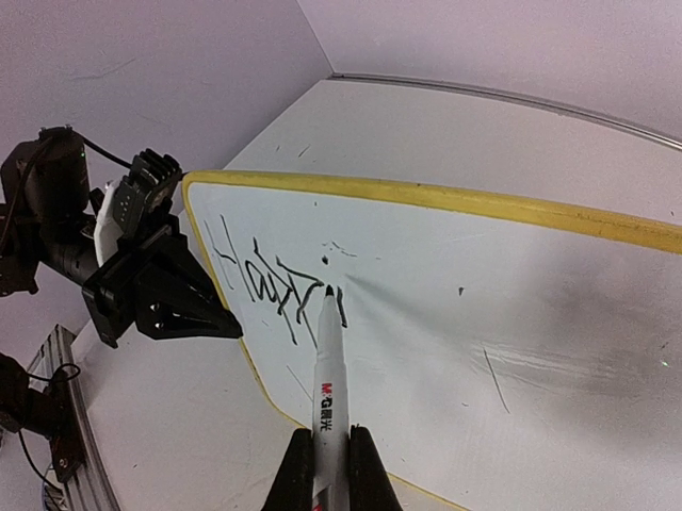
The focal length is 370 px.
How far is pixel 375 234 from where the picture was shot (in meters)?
0.12

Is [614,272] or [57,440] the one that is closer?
[614,272]

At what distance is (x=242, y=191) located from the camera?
16.2cm

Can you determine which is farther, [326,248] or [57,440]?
[57,440]

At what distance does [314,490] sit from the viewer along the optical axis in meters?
0.07

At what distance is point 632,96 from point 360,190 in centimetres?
44.7

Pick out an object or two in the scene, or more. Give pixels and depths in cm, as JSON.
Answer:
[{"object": "white marker", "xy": [328, 398], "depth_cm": 9.8}]

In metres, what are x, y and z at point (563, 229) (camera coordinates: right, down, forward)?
(0.060, -0.007, 0.083)

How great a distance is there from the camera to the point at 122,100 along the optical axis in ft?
1.58

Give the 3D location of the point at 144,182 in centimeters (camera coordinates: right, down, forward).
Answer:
(-10.4, -4.1, 18.2)

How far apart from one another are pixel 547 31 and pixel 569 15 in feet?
0.14

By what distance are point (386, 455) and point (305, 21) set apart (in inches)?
29.13

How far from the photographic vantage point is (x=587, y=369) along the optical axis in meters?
0.10

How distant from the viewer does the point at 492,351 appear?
0.12 meters

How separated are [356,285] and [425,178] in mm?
299

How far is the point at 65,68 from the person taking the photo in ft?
1.31

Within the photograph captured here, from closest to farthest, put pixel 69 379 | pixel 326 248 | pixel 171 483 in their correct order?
pixel 326 248
pixel 171 483
pixel 69 379

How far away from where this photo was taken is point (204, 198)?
188mm
